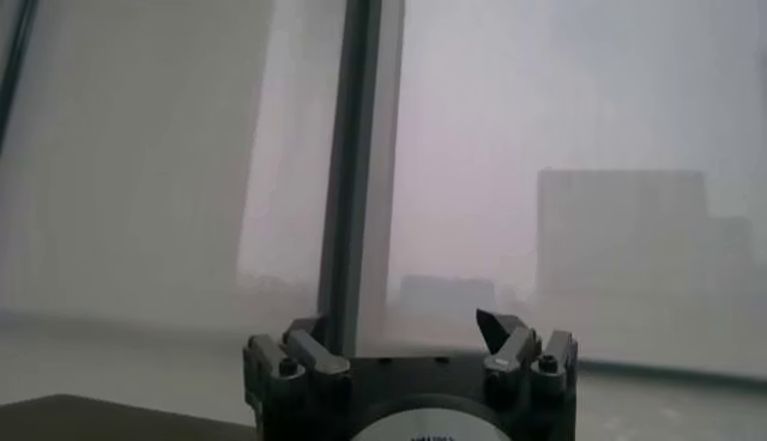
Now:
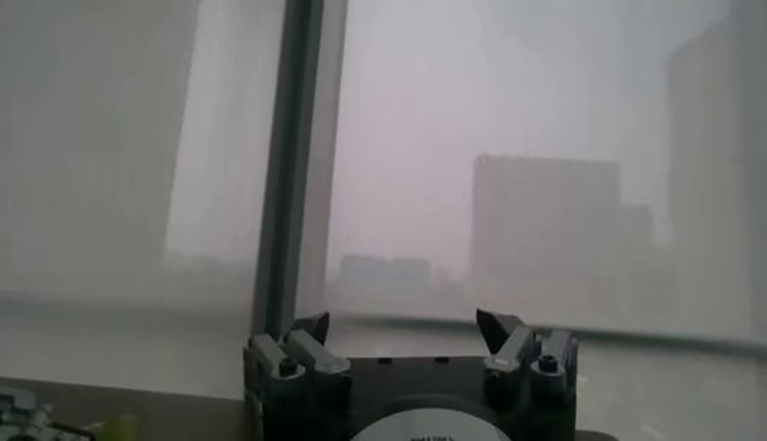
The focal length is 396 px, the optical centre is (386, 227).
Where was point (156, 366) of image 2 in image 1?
[226, 383]
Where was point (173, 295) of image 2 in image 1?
[241, 315]
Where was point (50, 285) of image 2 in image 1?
[136, 305]
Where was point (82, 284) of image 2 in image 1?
[161, 304]
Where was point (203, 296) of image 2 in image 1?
[268, 316]
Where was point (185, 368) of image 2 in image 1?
hidden
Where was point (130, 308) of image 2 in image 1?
[202, 327]
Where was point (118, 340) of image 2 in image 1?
[192, 358]
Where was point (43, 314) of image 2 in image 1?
[130, 332]
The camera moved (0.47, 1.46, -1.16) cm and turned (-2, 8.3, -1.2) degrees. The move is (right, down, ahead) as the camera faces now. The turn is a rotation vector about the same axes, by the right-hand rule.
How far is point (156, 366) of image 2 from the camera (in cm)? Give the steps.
In image 1: (226, 383)
Lens distortion: small
Without the rotation = (226, 383) rotated by (2, -8.3, 1.2) degrees = (154, 374)
Disparity in y = 374 - 366 = 8 px, too small to triangulate
Depth ~ 89.8 cm
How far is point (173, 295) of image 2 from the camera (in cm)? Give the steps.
In image 1: (241, 315)
Lens distortion: small
Without the rotation = (241, 315) rotated by (2, -8.3, 1.2) degrees = (171, 302)
Disparity in y = 302 - 295 = 7 px, too small to triangulate
Depth ~ 92.9 cm
